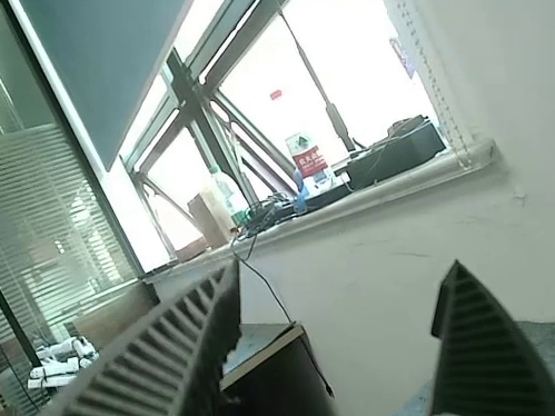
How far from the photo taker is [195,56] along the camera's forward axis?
123.2 centimetres

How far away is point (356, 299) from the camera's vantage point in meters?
0.911

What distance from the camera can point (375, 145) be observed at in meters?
0.816

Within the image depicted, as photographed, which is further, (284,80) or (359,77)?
(284,80)

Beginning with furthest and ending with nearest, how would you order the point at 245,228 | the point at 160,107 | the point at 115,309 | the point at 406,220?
1. the point at 115,309
2. the point at 160,107
3. the point at 245,228
4. the point at 406,220

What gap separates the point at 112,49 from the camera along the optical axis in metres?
1.295

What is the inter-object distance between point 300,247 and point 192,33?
23.55 inches

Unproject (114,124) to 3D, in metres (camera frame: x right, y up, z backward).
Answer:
(-0.475, 0.244, -1.464)

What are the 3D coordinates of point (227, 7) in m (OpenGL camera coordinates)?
(-0.107, 0.428, -1.090)

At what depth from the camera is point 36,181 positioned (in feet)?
6.487

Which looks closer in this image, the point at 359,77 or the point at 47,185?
the point at 359,77

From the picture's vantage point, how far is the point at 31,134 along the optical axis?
201.1cm

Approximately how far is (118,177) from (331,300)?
126.6cm

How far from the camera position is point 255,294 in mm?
1225

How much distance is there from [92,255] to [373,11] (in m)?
1.544

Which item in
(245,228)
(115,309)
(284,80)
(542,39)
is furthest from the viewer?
(115,309)

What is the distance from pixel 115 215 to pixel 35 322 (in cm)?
49.5

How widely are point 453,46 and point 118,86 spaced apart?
971mm

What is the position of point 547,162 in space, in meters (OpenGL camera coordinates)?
(0.308, 0.051, -0.581)

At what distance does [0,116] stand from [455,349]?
2.256 meters

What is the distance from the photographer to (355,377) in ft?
3.222

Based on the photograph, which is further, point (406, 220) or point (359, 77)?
point (359, 77)

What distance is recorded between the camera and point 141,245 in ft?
6.426
